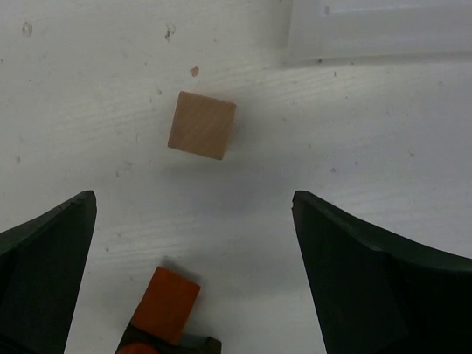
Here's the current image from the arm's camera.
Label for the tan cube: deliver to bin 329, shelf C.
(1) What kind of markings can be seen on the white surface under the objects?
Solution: The surface has small dark specks and scuff marks scattered over it.
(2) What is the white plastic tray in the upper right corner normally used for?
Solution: It is normally used for holding or carrying small items.
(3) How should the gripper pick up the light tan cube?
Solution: Grip it by two opposite sides.
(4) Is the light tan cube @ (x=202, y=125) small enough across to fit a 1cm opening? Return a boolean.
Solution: false
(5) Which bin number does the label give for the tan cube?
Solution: The label says the tan cube goes to bin 329.
